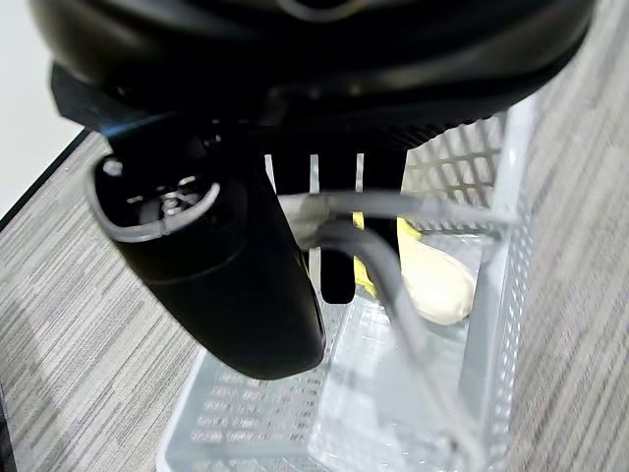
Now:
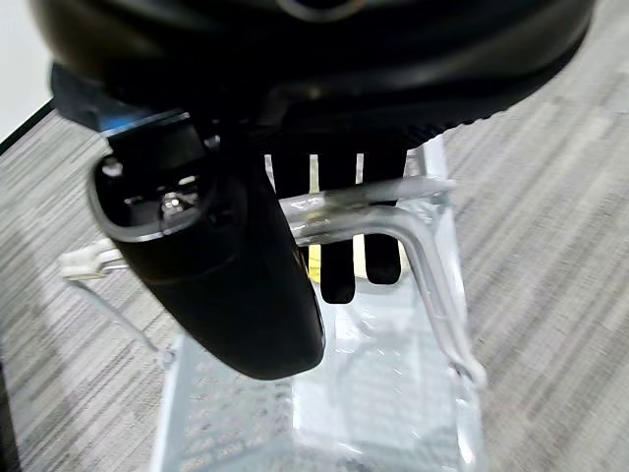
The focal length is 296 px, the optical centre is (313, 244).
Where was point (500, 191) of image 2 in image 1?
hidden
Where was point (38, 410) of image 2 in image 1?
[38, 455]
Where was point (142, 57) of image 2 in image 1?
on the gripper
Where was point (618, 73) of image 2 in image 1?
hidden
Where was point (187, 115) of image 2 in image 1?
on the gripper
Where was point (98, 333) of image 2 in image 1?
[85, 378]
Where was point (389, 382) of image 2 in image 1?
hidden
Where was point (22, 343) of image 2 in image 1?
[22, 399]
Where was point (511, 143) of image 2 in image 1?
hidden
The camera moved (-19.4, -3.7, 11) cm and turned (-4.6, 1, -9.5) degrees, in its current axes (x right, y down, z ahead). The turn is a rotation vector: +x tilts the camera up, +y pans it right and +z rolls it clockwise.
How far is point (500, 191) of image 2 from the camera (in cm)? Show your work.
Same point in image 1: hidden, so can't triangulate
Depth ≈ 71.3 cm
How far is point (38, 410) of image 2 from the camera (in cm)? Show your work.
Same point in image 1: (38, 455)
Lens distortion: too large to triangulate
Depth ≈ 84.0 cm
